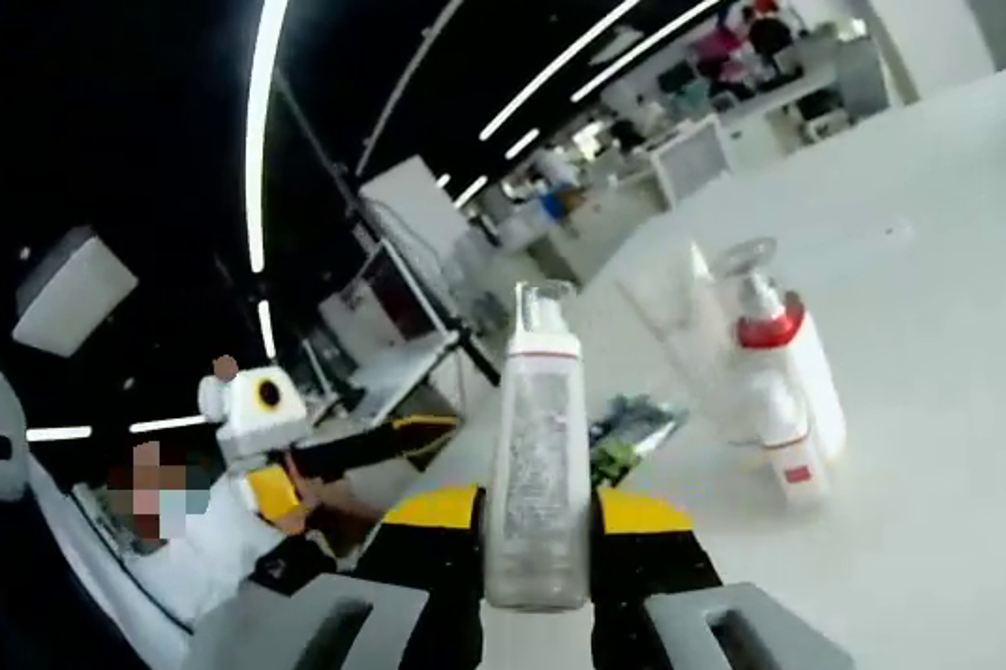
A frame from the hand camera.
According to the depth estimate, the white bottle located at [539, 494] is 95 millimeters from the camera.
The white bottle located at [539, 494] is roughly 25 millimeters across.
